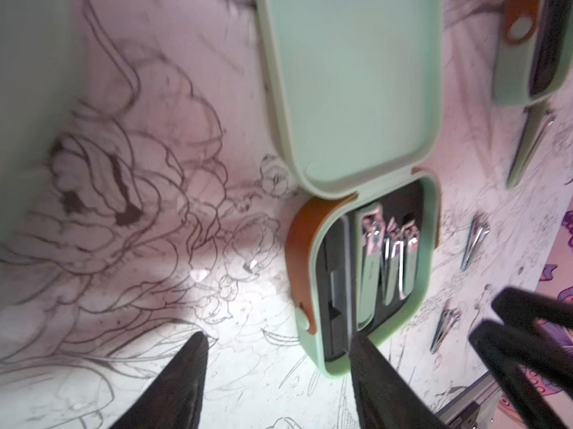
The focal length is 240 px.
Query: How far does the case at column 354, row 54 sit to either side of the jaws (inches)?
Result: Right by 1.3 in
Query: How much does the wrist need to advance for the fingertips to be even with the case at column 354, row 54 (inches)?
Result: 2.5 in
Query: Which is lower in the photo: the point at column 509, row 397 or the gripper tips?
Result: The point at column 509, row 397
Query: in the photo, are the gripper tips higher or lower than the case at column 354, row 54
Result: Lower
